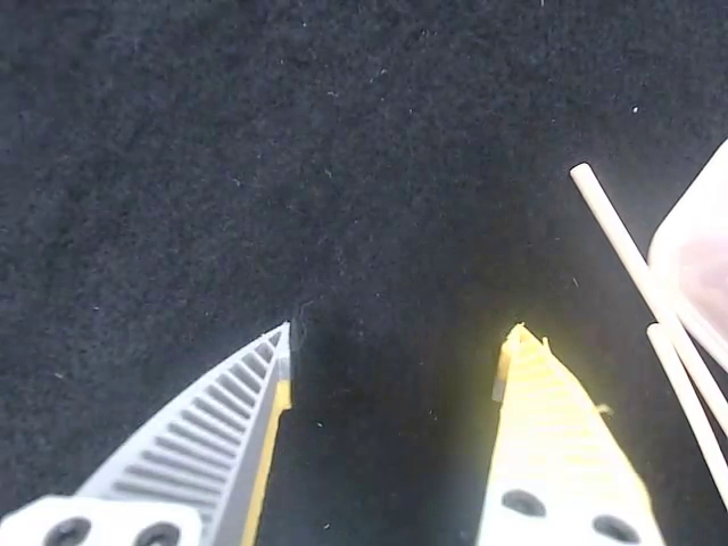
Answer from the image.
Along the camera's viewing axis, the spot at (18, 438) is 13 cm out.
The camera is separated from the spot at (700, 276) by 17 cm.
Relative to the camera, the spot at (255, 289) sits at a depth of 15 cm.
